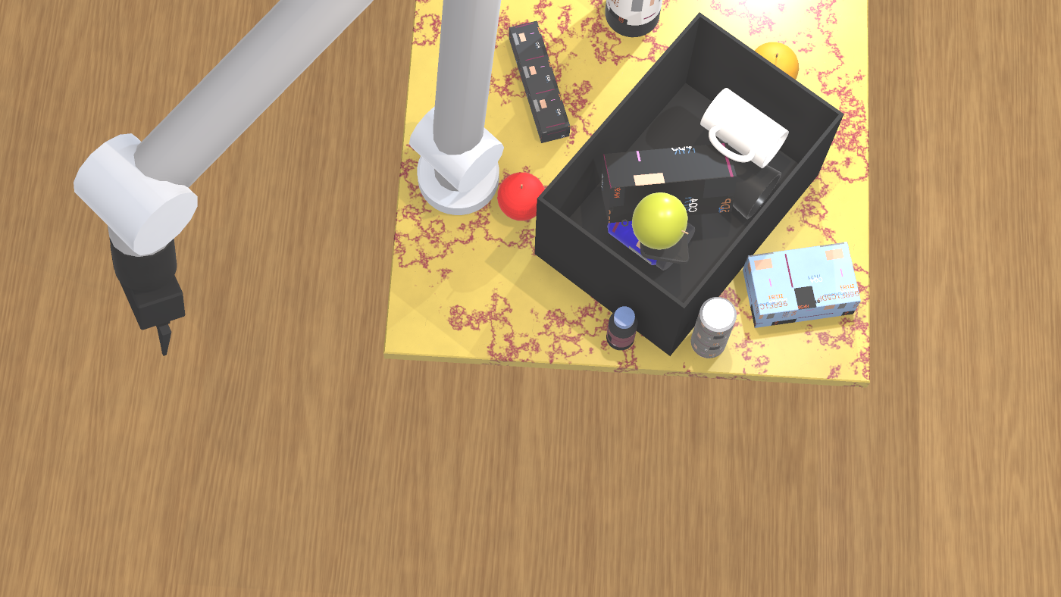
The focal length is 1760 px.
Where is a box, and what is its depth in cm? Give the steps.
Pixel: (539, 82)
Edges: (521, 24), (557, 138)
Size in pixels = √((557 − 521)² + (138 − 24)²) = 120 px
True size ≈ 19.7 cm
Distance from the camera = focal length × true size / size in pixels = 1760 × 19.7 / 120 = 288.9 cm
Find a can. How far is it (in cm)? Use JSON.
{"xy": [713, 327], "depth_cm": 250.7}
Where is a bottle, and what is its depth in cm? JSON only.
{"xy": [621, 329], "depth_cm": 255.9}
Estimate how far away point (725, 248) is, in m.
2.687
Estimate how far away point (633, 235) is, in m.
2.618
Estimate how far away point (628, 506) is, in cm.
344.0
